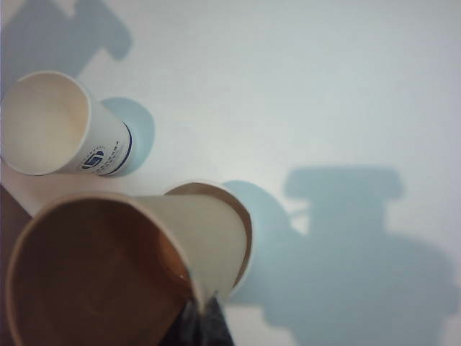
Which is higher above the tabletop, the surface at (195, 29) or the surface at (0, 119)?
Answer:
the surface at (0, 119)
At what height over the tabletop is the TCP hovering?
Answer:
18.2 centimetres
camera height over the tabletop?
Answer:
27.8 centimetres
